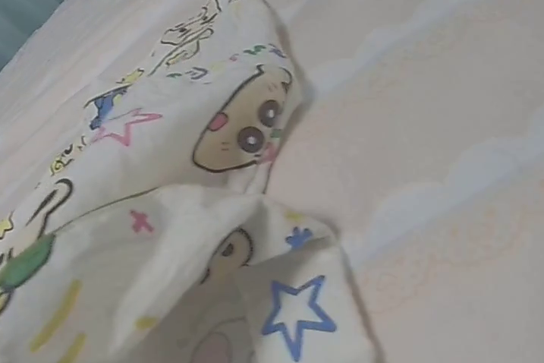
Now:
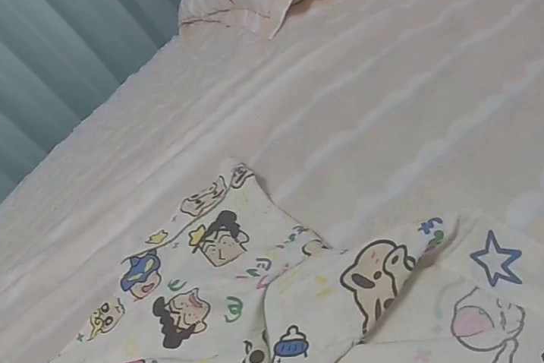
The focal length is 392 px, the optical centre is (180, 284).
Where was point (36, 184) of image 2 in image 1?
[41, 37]
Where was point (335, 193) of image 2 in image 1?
[339, 22]
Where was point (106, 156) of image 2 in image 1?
[105, 0]
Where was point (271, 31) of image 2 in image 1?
out of view
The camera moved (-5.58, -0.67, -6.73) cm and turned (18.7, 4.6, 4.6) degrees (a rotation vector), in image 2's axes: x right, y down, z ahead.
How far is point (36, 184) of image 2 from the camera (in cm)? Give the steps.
Same point in image 1: (41, 37)
Lens distortion: too large to triangulate
Estimated depth ~ 102.4 cm
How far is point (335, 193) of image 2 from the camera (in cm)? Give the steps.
Same point in image 1: (339, 22)
Lens distortion: too large to triangulate
Estimated depth ~ 25.8 cm
